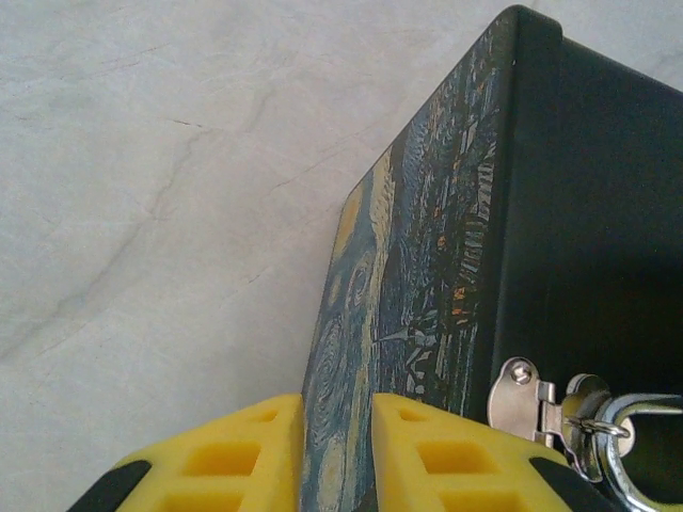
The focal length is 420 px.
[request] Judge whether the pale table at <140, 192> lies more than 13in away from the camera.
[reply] No
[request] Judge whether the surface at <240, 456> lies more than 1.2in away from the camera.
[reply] Yes
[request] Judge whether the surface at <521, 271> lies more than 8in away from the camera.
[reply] No
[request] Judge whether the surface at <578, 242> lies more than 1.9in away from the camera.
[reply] Yes
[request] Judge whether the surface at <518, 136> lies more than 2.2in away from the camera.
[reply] Yes
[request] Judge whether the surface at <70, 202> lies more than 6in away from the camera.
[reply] Yes
